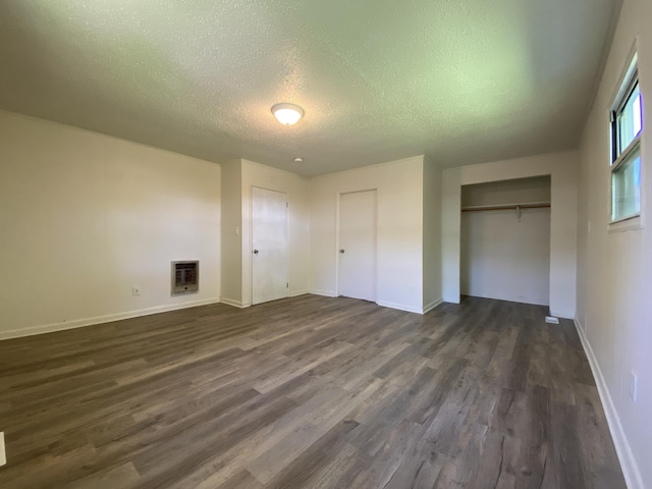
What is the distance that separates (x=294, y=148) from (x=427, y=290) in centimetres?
311

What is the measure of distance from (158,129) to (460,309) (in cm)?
524

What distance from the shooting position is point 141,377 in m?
2.30

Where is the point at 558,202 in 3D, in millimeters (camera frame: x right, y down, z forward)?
(3537, -642, 4172)

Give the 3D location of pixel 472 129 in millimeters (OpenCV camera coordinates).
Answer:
(1798, -1409, 3377)

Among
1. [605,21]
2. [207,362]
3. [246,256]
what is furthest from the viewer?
[246,256]

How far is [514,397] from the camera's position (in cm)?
204

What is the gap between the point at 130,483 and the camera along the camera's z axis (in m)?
1.29

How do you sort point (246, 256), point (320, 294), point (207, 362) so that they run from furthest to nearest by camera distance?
point (320, 294), point (246, 256), point (207, 362)

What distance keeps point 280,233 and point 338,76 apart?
3470mm

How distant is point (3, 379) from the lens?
2242 mm

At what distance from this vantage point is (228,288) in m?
4.95

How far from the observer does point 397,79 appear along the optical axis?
2.35m

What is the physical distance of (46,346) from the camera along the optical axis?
2906 mm

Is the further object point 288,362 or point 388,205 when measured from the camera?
point 388,205

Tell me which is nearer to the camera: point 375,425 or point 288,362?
point 375,425

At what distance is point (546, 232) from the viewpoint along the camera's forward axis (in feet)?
16.3

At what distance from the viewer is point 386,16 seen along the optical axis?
1.69m

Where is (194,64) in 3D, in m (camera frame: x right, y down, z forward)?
(-1.03, -1.41, 2.15)

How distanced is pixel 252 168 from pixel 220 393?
374cm

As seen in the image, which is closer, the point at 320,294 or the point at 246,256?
the point at 246,256

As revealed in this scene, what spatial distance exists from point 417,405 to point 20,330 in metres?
4.35

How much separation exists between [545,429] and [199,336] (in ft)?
10.8
